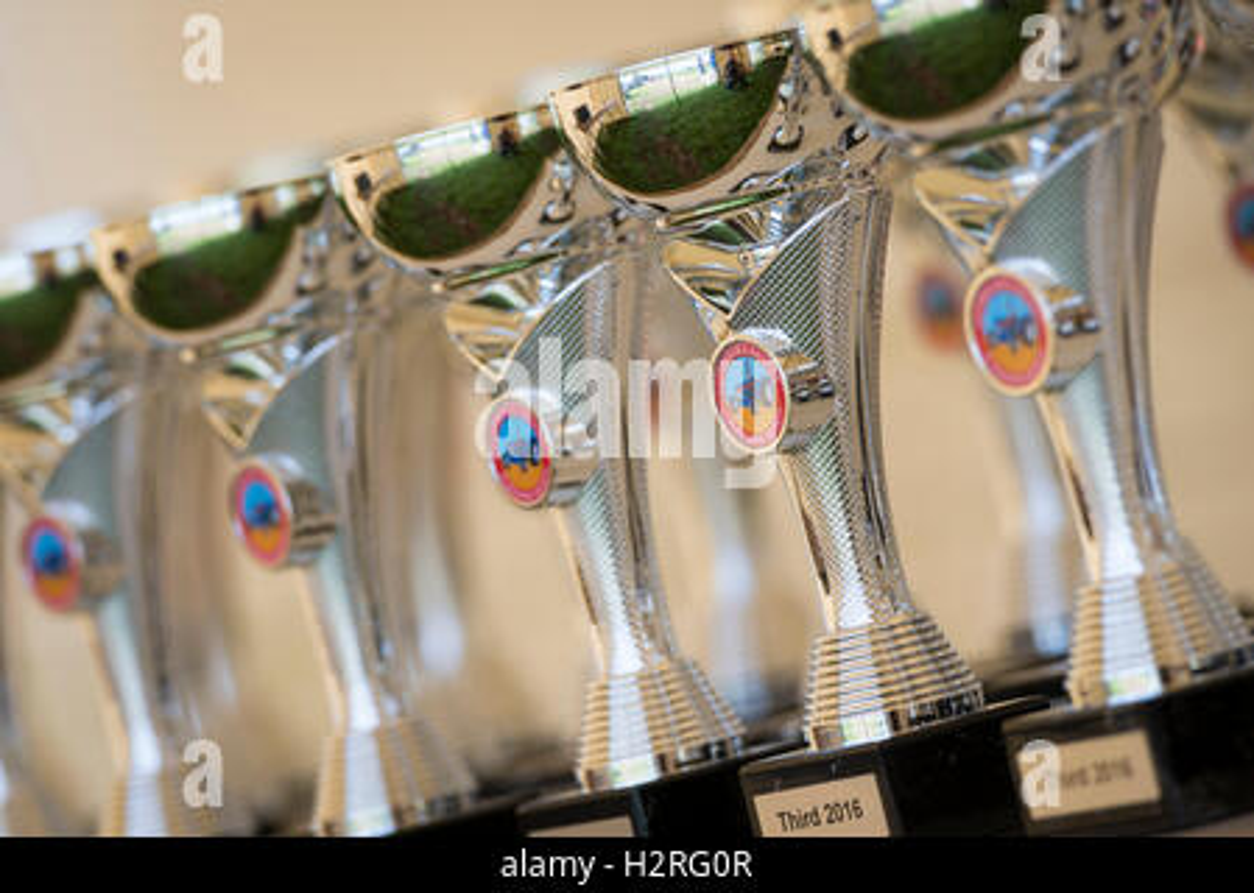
Guess the length of the round emblem badge located at (x=1009, y=333).
1.0 inches
Actual length of the trophy stem located at (x=850, y=489), please.
4.3 inches
Sanity check: how long is the black trophy base located at (x=895, y=782) really?
2.1 inches
